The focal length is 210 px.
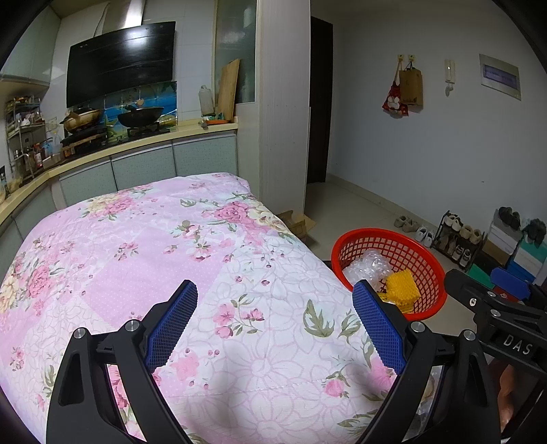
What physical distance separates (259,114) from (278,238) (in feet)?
2.646

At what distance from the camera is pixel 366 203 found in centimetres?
201.5

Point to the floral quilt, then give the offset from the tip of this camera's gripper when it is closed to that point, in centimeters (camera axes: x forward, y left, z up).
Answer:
(191,246), offset (16.1, 11.8, 0.7)

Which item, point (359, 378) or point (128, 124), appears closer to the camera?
point (359, 378)

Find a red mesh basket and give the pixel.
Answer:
[430,259]

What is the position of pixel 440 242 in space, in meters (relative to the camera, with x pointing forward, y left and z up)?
(1.270, -1.323, -0.122)

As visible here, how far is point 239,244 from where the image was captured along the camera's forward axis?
293 mm

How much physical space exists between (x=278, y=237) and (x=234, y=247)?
0.066m

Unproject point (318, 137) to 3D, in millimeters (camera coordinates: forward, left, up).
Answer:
(2186, -517, 1016)

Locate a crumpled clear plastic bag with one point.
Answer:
(368, 264)

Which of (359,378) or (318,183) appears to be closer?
(359,378)

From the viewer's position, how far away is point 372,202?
6.675 ft

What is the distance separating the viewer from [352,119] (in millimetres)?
1904

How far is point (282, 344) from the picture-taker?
0.168 meters

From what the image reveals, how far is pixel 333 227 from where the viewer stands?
1.601 meters

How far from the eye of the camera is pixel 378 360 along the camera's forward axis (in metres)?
0.146

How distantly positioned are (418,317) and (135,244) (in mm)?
421

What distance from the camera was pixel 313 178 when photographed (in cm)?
243.3

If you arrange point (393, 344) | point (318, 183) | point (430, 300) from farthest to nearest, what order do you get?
point (318, 183) > point (430, 300) > point (393, 344)

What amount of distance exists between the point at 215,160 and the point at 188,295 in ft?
3.872
